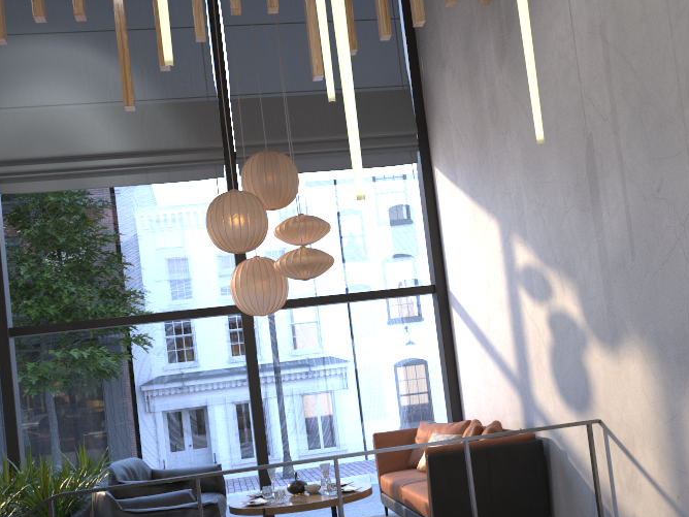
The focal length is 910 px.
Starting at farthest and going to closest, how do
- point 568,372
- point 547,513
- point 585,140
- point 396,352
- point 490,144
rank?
point 396,352 > point 490,144 > point 547,513 > point 568,372 > point 585,140

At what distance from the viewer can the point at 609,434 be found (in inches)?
205

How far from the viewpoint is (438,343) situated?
8619 mm

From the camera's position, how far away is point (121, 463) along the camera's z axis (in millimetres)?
7437

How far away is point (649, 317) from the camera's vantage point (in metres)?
4.61

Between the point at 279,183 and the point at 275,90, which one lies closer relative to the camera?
the point at 279,183

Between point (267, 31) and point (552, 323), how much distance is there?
425 cm

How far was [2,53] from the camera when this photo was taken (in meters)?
8.31

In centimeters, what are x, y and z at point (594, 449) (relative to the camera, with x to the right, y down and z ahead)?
(148, 113, 529)

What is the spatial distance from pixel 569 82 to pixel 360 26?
3.82 m

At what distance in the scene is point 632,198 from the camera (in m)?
4.69

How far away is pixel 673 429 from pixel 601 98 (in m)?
1.81

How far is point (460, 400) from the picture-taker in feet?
27.6

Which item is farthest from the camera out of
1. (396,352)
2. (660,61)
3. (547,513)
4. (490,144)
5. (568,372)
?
(396,352)

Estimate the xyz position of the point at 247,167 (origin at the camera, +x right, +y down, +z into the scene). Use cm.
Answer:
(-76, -71, 732)

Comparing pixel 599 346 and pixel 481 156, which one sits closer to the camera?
pixel 599 346

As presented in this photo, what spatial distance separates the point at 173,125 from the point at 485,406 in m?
3.72

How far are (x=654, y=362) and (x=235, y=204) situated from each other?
338cm

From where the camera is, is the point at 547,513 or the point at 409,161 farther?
the point at 409,161

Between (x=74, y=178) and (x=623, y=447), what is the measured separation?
5.38 metres

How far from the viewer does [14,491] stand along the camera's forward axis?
661cm

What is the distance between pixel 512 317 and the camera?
6.75m

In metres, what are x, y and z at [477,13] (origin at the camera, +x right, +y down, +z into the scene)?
(1.00, -1.84, 6.96)
